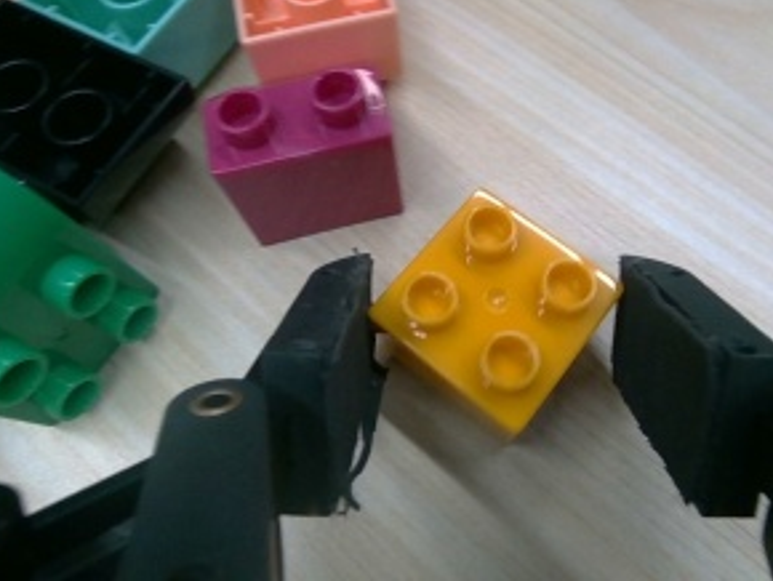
Q: Give your best guess for how wide the yellow brick near (x=494, y=307) is. (Unit: centimetres) Answer in a sentence.
A: The breadth of the yellow brick near (x=494, y=307) is about 2.7 centimeters.
Q: I need the width of the magenta brick near (x=297, y=134). (Unit: centimetres) Answer in a sentence.
A: The magenta brick near (x=297, y=134) has a width of 3.0 centimeters.
Q: What's the z-distance of the magenta brick near (x=297, y=134) from the camera? (Unit: centimetres) Answer in a sentence.
A: The camera's distance to the magenta brick near (x=297, y=134) comes out to 10.0 centimeters.
